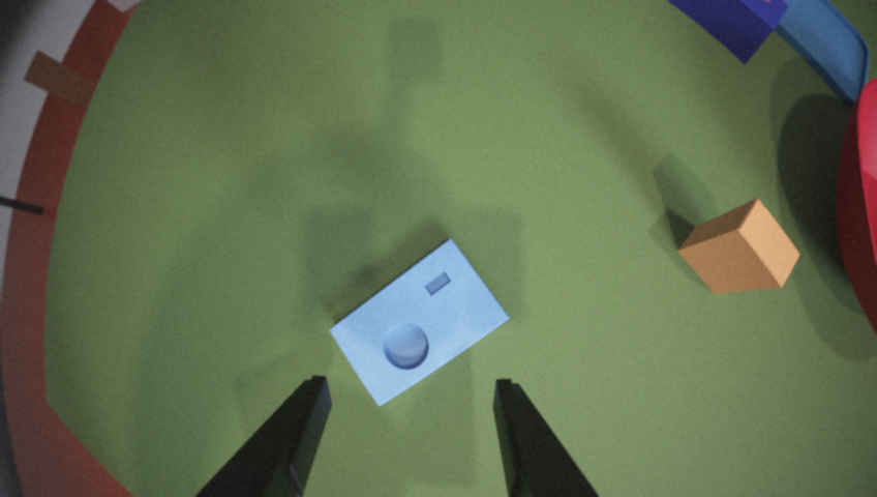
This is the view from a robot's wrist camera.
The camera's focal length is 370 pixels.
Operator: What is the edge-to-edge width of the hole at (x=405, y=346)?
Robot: 1 inch.
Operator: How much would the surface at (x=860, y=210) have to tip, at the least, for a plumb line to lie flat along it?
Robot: 13°.
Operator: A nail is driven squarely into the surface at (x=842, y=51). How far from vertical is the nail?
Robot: 0°.
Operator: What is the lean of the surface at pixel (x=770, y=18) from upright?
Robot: 89°.
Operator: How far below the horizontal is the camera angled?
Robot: 76°.
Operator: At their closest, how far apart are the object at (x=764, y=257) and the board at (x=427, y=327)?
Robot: 4 inches.
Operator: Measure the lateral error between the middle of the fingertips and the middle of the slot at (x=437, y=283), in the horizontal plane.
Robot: 2 inches.
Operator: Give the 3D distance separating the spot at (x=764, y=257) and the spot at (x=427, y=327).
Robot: 6 inches.
